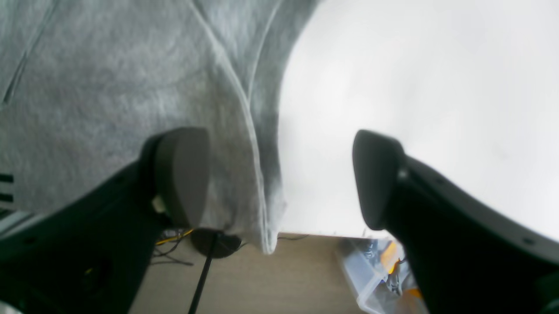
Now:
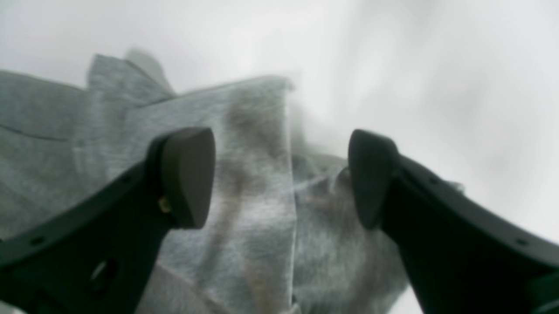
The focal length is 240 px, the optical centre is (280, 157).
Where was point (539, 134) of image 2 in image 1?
out of view
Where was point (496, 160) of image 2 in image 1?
out of view
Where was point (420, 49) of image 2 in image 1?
out of view
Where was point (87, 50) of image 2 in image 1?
out of view
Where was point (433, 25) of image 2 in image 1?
out of view
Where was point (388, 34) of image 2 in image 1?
out of view
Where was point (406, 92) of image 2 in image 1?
out of view
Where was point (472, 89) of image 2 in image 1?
out of view
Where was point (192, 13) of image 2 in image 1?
out of view
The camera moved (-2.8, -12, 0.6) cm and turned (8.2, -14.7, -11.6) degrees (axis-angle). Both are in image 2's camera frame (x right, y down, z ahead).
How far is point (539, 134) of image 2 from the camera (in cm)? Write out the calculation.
In image 1: out of view, so can't triangulate
Estimated depth ≈ 14.3 cm
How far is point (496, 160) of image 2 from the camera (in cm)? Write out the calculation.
In image 1: out of view, so can't triangulate
Estimated depth ≈ 14.9 cm
